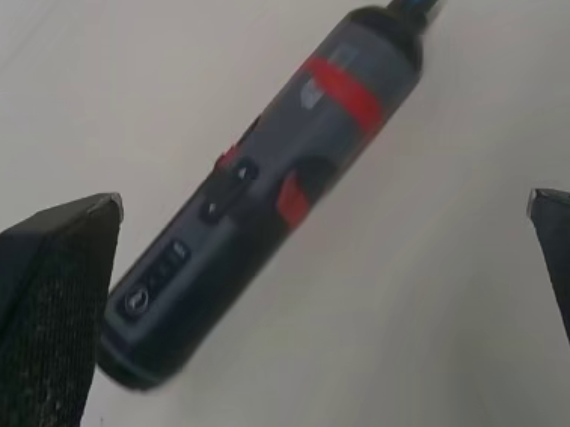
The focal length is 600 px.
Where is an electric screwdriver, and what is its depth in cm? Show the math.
Pixel: (264, 184)
Edge pixels: (236, 144), (311, 207)
Apparent size = √((311 - 236)² + (207 - 144)²) = 98 px
Physical size ≈ 3.2 cm
Depth = focal length · physical size / apparent size = 600 · 3.2 / 98 = 19.6 cm
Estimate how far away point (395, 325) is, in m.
0.172
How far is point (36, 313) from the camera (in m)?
0.068
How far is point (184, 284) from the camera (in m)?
0.186
